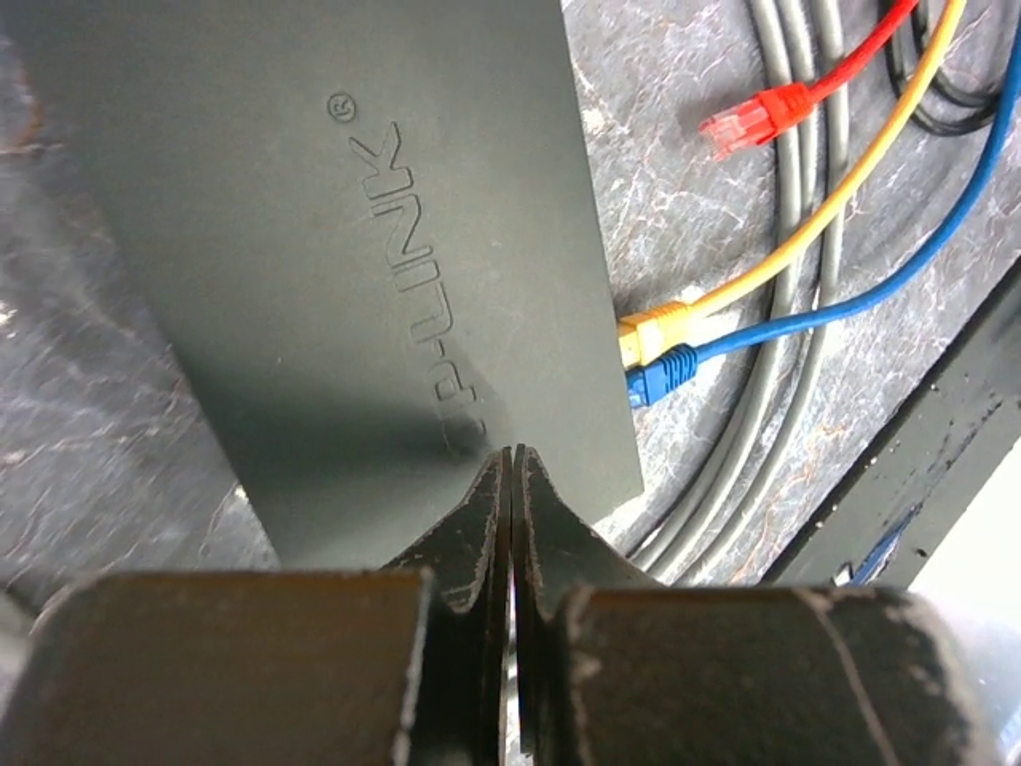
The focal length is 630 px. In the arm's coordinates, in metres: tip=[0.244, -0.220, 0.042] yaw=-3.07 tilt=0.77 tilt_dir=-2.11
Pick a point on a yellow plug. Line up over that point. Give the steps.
Yellow plug: pixel (645, 335)
Spot straight below the gripper: (454, 421)
Error right in the image ~ 0.055 m
Error up in the image ~ 0.022 m
Image right, in the arm's axes = (cos(yaw), sin(yaw)) = (cos(-3.07), sin(-3.07)) = (-0.997, -0.072)
Image up, in the arm's axes = (-sin(yaw), cos(yaw)) = (0.072, -0.997)
Move = error right * image right + error up * image up = 0.055 * (-0.997, -0.072) + 0.022 * (0.072, -0.997) = (-0.053, -0.026) m
Goal = tip + move = (0.244, -0.220) + (-0.053, -0.026) = (0.191, -0.246) m
Distance to move = sqrt((-0.053)**2 + (-0.026)**2) = 0.059 m
Already lined up (within 0.02 m)? 0.059 >= 0.02, so no
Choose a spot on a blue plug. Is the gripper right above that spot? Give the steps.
Blue plug: pixel (661, 379)
Spot straight below the gripper: (454, 421)
Error right in the image ~ 0.062 m
Error up in the image ~ 0.009 m
Image right, in the arm's axes = (cos(yaw), sin(yaw)) = (cos(-3.07), sin(-3.07)) = (-0.997, -0.072)
Image up, in the arm's axes = (-sin(yaw), cos(yaw)) = (0.072, -0.997)
Move = error right * image right + error up * image up = 0.062 * (-0.997, -0.072) + 0.009 * (0.072, -0.997) = (-0.061, -0.013) m
Goal = tip + move = (0.244, -0.220) + (-0.061, -0.013) = (0.183, -0.233) m
Distance to move = sqrt((-0.061)**2 + (-0.013)**2) = 0.062 m
Lined up (within 0.02 m)? 0.062 >= 0.02, so no
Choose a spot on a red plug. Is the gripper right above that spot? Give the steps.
Red plug: pixel (750, 120)
Spot straight below the gripper: (454, 421)
Error right in the image ~ 0.090 m
Error up in the image ~ 0.084 m
Image right, in the arm's axes = (cos(yaw), sin(yaw)) = (cos(-3.07), sin(-3.07)) = (-0.997, -0.072)
Image up, in the arm's axes = (-sin(yaw), cos(yaw)) = (0.072, -0.997)
Move = error right * image right + error up * image up = 0.090 * (-0.997, -0.072) + 0.084 * (0.072, -0.997) = (-0.084, -0.090) m
Goal = tip + move = (0.244, -0.220) + (-0.084, -0.090) = (0.160, -0.310) m
Distance to move = sqrt((-0.084)**2 + (-0.090)**2) = 0.123 m
Lined up (within 0.02 m)? 0.123 >= 0.02, so no
